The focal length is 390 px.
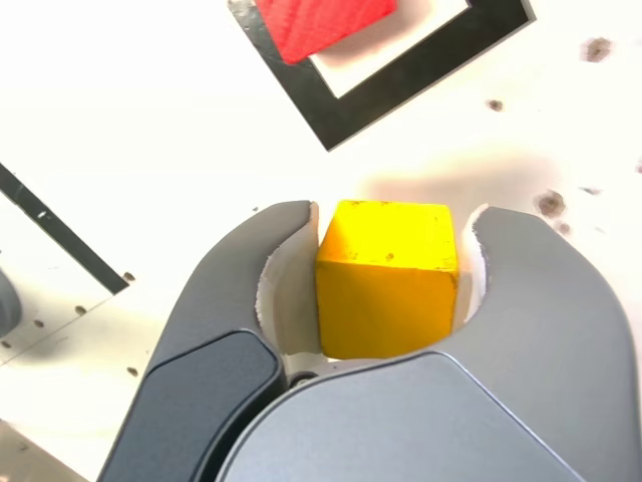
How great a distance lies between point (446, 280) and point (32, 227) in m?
0.270

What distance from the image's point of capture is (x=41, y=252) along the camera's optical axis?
266 mm

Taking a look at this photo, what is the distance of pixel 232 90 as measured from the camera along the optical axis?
18.3 cm

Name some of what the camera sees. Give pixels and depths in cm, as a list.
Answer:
- yellow cube (388, 286): 10.7 cm
- red cube (319, 22): 12.4 cm

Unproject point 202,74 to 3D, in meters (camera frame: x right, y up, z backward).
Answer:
(-0.054, 0.078, -0.181)

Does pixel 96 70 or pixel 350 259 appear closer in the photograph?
pixel 350 259

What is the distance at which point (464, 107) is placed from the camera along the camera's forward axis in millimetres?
167

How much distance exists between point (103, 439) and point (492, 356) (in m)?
0.454

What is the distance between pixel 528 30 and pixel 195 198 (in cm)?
17.4

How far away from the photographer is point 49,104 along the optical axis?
20.5 cm

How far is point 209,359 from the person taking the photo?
69mm

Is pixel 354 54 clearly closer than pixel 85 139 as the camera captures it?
Yes

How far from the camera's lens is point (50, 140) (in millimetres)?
217

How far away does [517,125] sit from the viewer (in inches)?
6.53

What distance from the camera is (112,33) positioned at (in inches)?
7.07

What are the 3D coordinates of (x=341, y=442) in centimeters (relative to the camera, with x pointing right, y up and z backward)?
(0.3, -2.7, -5.2)

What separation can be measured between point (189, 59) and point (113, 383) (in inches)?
11.15

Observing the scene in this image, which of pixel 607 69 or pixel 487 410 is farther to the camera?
pixel 607 69
